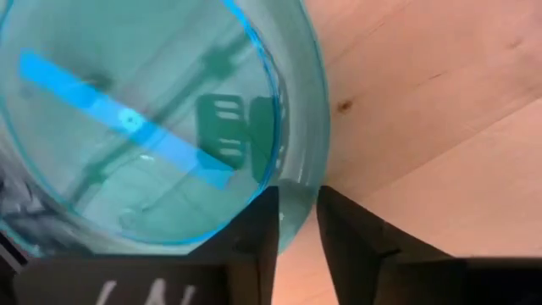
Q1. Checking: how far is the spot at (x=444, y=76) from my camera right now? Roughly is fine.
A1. About 3 inches.

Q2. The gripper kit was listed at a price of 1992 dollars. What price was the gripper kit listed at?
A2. The gripper kit was listed at 1992 dollars.

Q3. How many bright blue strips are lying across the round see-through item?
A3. One

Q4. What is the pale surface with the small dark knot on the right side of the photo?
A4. A wooden tabletop

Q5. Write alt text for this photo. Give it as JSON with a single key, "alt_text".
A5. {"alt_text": "Close-up of a clear, blue-tinted round dish with a bright blue strip on it, resting on a light wooden surface, with dark gripper fingers at the bottom edge."}

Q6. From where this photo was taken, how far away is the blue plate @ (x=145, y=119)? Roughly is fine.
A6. Somewhere near 5 inches.

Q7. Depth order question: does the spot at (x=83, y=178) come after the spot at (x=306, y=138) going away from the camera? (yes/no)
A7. Yes

